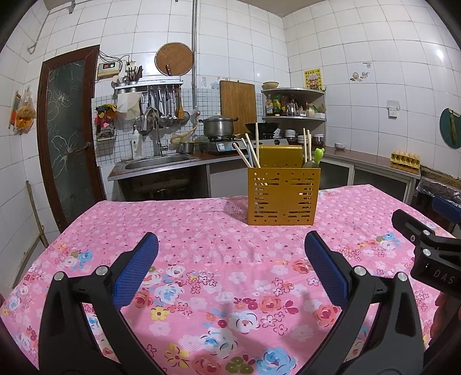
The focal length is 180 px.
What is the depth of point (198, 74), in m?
1.442
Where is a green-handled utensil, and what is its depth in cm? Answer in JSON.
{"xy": [317, 154], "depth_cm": 32.2}
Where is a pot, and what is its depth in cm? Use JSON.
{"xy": [219, 127], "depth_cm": 130.6}
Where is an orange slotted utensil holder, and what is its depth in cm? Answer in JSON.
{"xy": [284, 196], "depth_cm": 35.4}
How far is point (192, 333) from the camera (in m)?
0.145
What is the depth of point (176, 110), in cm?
138.9
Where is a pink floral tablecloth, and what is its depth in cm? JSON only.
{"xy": [202, 239], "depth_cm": 33.3}
